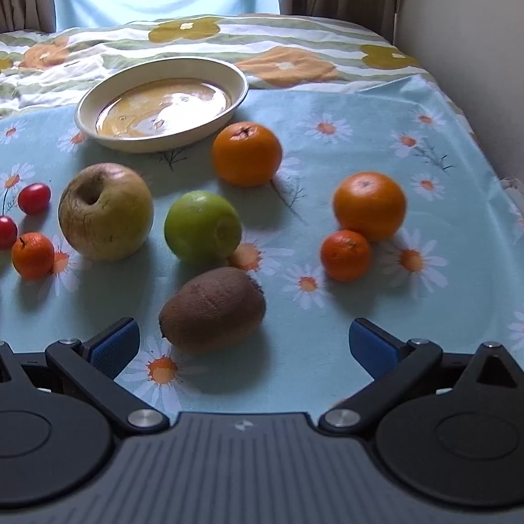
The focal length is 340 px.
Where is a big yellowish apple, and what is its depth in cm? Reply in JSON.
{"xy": [106, 210], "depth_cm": 20.7}
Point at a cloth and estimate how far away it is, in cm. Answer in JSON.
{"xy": [396, 145], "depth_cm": 33.5}
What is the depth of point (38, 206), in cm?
27.5
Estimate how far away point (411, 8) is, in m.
1.00
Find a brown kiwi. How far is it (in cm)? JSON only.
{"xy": [213, 309], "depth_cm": 18.8}
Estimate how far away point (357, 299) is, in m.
0.23
